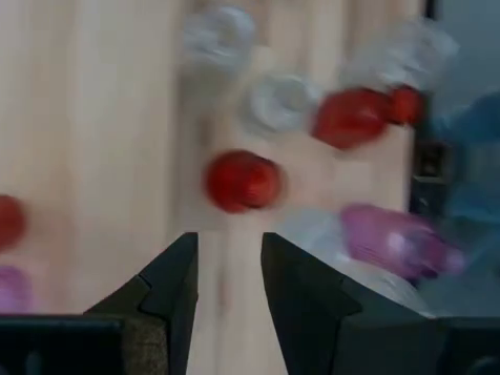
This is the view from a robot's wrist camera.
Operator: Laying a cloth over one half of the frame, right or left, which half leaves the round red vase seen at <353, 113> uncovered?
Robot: left
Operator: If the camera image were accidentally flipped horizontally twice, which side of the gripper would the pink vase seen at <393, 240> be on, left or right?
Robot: right
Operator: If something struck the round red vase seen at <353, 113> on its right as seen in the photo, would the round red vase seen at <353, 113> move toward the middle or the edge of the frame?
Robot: the middle
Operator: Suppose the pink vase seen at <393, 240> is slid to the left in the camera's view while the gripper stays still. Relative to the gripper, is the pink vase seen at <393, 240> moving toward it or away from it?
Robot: toward it
